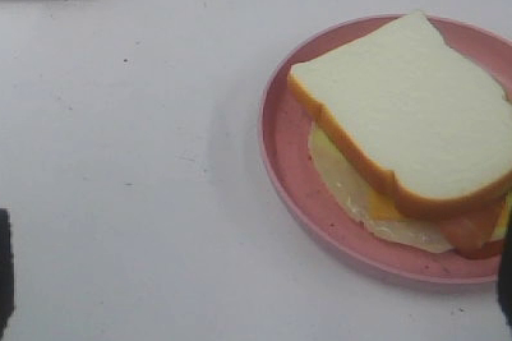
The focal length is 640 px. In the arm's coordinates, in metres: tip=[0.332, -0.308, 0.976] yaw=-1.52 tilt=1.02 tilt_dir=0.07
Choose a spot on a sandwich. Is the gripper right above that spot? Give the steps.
Sandwich: at (409, 118)
Going straight down, the gripper lands: below the picture
Gap right in the picture ≈ 0.089 m
Gap up in the picture ≈ 0.165 m
Picture right, in the arm's axes = (cos(yaw), sin(yaw)) = (cos(-1.52), sin(-1.52)) = (0.051, -0.999)
Picture up, in the arm's axes = (-sin(yaw), cos(yaw)) = (0.999, 0.051)
Move = gap right × picture right + gap up × picture up = 0.089 × (0.051, -0.999) + 0.165 × (0.999, 0.051) = (0.169, -0.080) m
Target = tip + move = (0.332, -0.308) + (0.169, -0.080) = (0.501, -0.388) m
Length of the move = √(0.169² + (-0.080)²) = 0.187 m
Lined up (within 0.02 m)? 0.187 ≥ 0.02, so no
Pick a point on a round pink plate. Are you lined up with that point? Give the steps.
Round pink plate: at (289, 169)
Going straight down, the gripper lands: below the picture
Gap right in the picture ≈ 0.020 m
Gap up in the picture ≈ 0.160 m
Picture right, in the arm's axes = (cos(yaw), sin(yaw)) = (cos(-1.52), sin(-1.52)) = (0.051, -0.999)
Picture up, in the arm's axes = (-sin(yaw), cos(yaw)) = (0.999, 0.051)
Move = gap right × picture right + gap up × picture up = 0.020 × (0.051, -0.999) + 0.160 × (0.999, 0.051) = (0.161, -0.012) m
Target = tip + move = (0.332, -0.308) + (0.161, -0.012) = (0.493, -0.320) m
Length of the move = √(0.161² + (-0.012)²) = 0.161 m
Lined up (within 0.02 m)? 0.161 ≥ 0.02, so no
